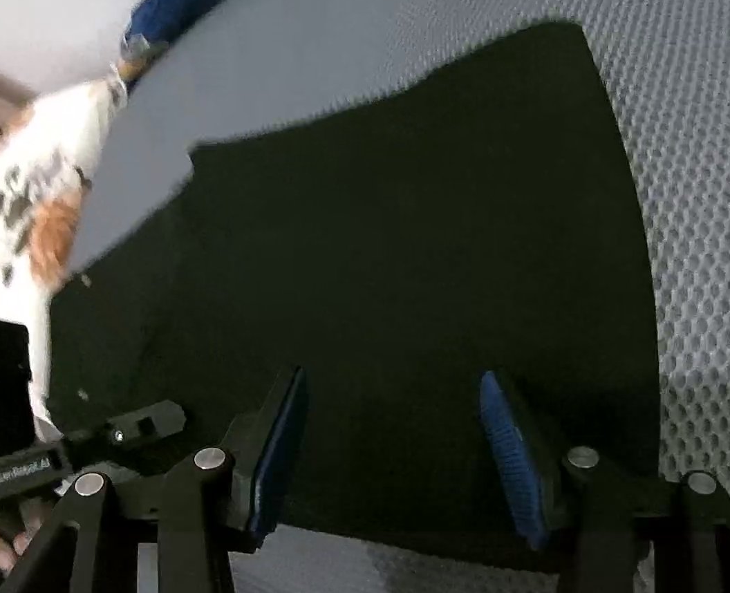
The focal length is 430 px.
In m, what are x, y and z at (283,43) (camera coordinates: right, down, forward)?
(-0.073, -0.214, 0.312)

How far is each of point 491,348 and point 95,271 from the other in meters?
0.381

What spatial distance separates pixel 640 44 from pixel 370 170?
14.4 cm

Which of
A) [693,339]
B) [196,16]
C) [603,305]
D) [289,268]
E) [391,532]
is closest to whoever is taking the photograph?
[693,339]

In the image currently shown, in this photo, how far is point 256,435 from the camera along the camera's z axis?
9.1 centimetres

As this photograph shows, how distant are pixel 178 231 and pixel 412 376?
0.705ft

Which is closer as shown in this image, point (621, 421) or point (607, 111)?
point (621, 421)

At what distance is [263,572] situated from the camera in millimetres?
191

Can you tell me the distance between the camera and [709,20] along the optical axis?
0.365 ft

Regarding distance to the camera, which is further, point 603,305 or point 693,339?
point 603,305

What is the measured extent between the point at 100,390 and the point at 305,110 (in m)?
0.289

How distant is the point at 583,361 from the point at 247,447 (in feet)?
0.355

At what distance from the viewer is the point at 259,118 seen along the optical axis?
0.294m

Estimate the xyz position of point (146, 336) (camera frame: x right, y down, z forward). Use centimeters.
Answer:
(-16.0, 3.2, 28.3)

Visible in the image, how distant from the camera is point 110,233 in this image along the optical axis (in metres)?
0.453

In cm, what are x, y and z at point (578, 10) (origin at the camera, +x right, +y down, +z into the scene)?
(10.5, -14.0, 15.5)

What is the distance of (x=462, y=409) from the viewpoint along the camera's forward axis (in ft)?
0.496

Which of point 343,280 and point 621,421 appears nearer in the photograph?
point 621,421

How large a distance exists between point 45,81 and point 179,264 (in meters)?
0.965

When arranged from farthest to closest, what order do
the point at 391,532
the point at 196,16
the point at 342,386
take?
the point at 196,16 → the point at 342,386 → the point at 391,532

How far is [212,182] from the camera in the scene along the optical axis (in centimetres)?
27.9

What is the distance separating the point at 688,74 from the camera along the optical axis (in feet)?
0.387

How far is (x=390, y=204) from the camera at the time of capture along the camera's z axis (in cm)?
18.9
